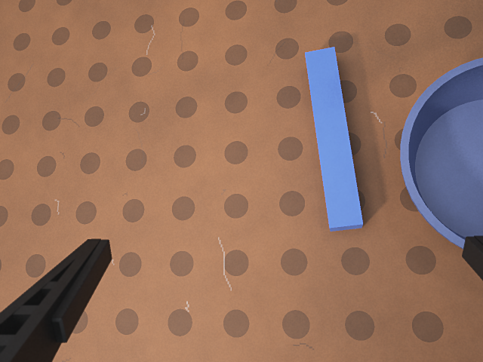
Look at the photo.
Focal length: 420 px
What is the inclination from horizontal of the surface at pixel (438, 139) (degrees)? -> 0°
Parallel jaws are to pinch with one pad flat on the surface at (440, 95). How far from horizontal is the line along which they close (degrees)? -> 13°
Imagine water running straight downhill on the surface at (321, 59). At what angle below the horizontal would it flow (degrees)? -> 0°
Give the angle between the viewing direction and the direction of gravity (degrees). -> 19°
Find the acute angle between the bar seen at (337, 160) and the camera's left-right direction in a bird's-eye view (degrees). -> 85°
